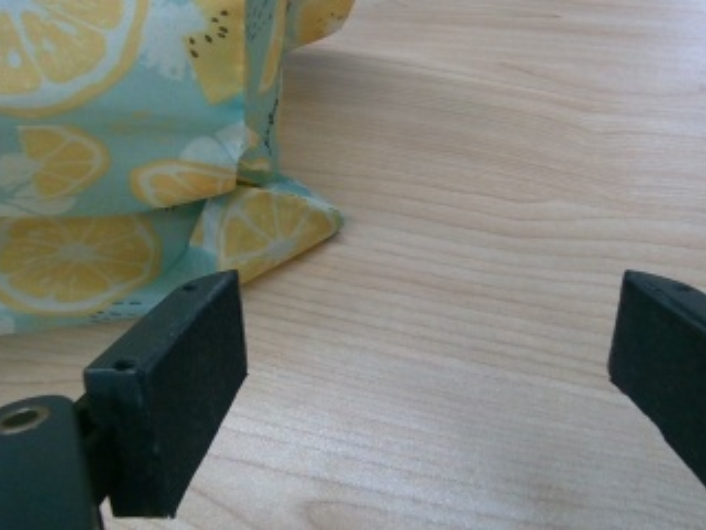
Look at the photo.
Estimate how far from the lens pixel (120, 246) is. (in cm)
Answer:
16.8 cm
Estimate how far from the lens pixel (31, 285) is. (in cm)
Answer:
16.6 cm
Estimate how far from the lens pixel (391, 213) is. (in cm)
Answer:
18.9 cm
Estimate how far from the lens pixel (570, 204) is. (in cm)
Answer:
18.1 cm
